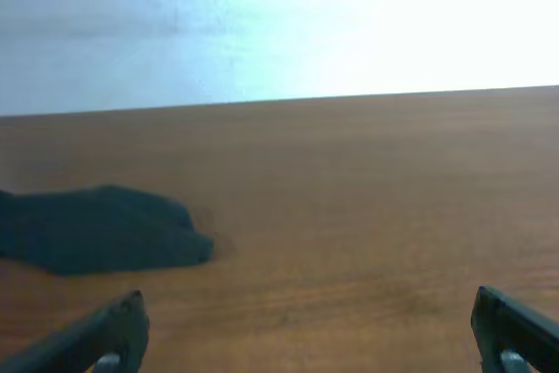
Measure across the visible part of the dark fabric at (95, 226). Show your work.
Actual size ~ 7.5 cm
Edge pixels: (95, 189), (96, 272)
Size in the image = sqrt((96 - 95)**2 + (272 - 189)**2) = 83 px
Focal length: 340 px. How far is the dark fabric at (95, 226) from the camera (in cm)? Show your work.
Depth = focal length * actual size / size in the image = 340 * 7.5 / 83 = 30.7 cm
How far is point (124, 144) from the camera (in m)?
0.470
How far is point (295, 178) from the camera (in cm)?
39.2
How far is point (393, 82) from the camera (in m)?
0.579
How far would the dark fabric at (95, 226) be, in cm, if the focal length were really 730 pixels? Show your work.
Depth = focal length * actual size / size in the image = 730 * 7.5 / 83 = 66.0 cm
